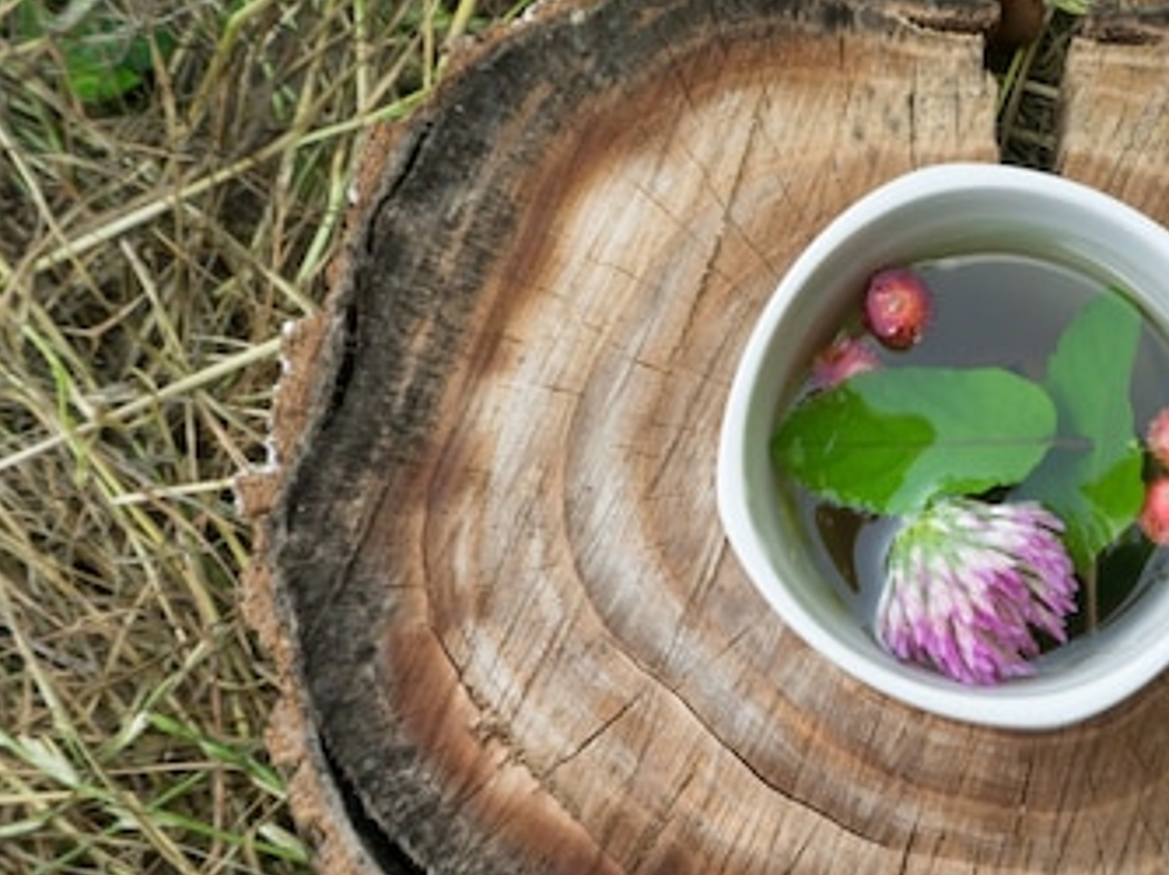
Looking through the camera, the clover blossom is about 45.0 cm away.
Judging by eye, the green leaf at (x=915, y=435) is 45.9 cm from the camera.
In this image, the depth of the spot at (x=264, y=810) is roughly 54.4 cm.
Seen from the camera, the spot at (x=946, y=530) lies at a depth of 45.3 cm.
The distance between the lens and the spot at (x=1149, y=726) is 47.2 cm.
The camera depth at the spot at (x=719, y=309) is 46.7 cm.
Between the spot at (x=719, y=309) and the clover blossom at (x=974, y=589), the distance is 6.6 cm.
The distance of the green leaf at (x=915, y=435) from the spot at (x=1149, y=726) is about 6.4 cm.
